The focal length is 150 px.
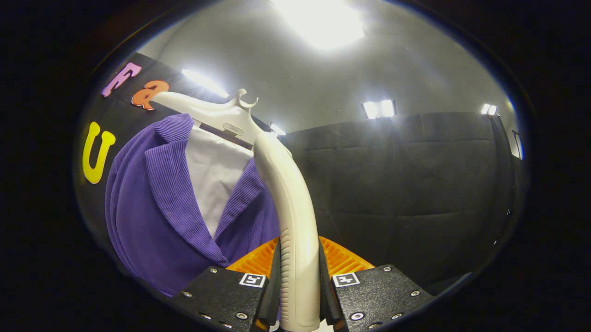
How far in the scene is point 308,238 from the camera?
105 millimetres

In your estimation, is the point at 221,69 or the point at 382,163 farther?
the point at 221,69

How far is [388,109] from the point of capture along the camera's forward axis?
1.842 meters

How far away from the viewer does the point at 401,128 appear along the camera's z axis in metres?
0.606

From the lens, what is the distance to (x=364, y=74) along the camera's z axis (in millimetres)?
1527

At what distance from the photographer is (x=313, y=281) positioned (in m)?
0.079

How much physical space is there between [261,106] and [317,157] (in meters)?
2.273

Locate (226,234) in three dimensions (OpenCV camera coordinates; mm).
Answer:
(-126, 124, 217)

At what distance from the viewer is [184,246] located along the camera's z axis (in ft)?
0.492

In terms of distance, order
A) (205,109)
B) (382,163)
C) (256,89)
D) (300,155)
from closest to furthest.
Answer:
(205,109)
(382,163)
(300,155)
(256,89)

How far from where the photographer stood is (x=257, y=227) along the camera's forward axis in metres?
0.270

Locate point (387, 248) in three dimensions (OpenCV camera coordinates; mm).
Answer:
(355, 355, 462)

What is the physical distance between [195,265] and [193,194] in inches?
5.48

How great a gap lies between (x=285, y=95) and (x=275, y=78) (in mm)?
448

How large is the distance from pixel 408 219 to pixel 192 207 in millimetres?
668

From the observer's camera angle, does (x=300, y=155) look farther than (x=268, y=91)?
No

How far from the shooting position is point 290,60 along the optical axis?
1.419 meters
